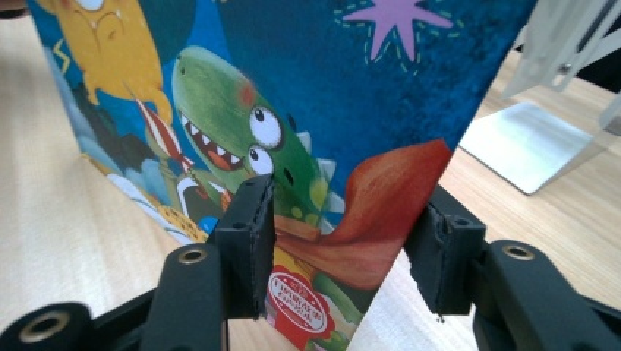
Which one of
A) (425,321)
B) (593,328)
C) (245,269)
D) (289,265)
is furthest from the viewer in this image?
(425,321)

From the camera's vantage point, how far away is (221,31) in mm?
82

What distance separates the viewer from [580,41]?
296 millimetres

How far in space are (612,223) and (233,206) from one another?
11.12 inches

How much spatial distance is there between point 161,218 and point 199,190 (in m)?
0.063

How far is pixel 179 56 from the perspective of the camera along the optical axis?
9.6 centimetres

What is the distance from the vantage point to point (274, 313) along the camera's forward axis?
144 millimetres

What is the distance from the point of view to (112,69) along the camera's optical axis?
13.8cm

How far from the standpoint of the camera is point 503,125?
0.303 m

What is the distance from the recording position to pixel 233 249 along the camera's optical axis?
6.8cm

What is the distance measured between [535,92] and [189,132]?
0.398m

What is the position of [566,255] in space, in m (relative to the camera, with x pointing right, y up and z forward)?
(0.166, -0.052, 0.204)

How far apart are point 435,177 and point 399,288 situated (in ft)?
0.421

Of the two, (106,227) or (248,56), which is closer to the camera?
(248,56)

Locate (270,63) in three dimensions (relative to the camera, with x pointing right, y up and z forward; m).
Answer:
(-0.010, 0.027, 0.078)

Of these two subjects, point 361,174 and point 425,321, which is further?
point 425,321

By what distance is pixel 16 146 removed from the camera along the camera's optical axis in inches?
8.76

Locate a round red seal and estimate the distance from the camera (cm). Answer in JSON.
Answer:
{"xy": [296, 300], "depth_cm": 12.1}
